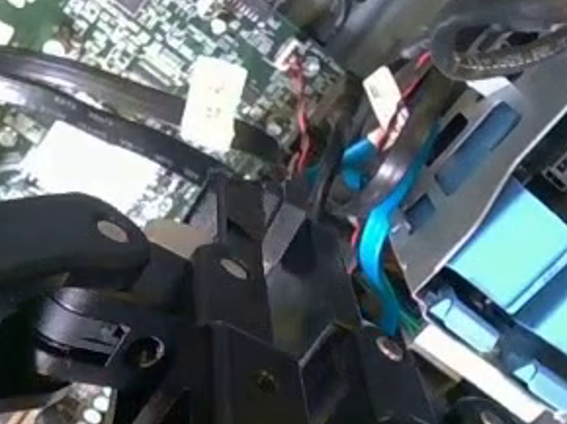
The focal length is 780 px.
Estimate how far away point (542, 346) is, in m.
0.209
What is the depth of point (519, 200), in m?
0.188
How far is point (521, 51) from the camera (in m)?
0.187
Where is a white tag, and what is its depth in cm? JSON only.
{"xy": [218, 83], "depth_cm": 19.0}
